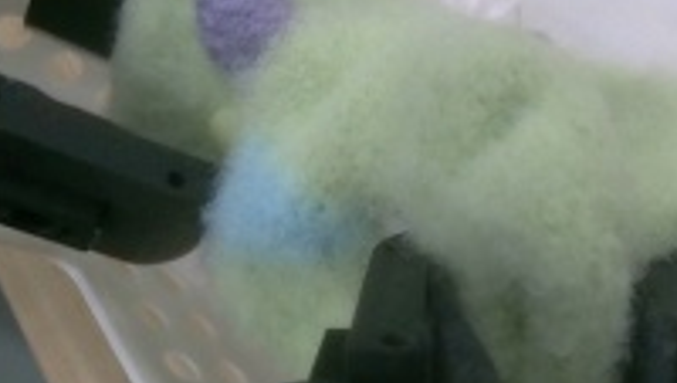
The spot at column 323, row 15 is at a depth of 0.10 m.
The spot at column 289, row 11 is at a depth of 0.10 m.
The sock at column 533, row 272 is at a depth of 0.08 m.
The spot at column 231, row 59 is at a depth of 0.10 m.
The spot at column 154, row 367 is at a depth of 0.16 m.
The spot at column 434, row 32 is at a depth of 0.09 m.
